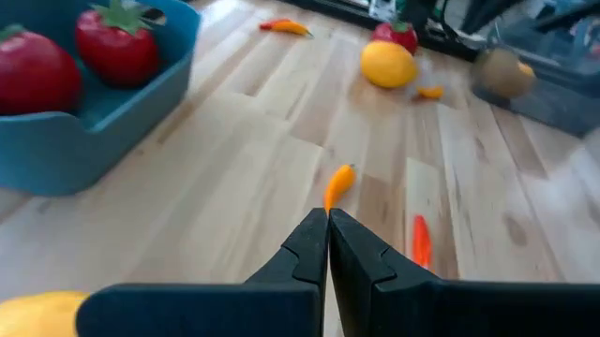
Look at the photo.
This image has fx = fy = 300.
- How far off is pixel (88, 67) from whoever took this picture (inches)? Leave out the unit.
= 11
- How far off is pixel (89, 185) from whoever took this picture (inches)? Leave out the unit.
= 9
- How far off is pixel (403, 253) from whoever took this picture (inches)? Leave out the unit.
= 9
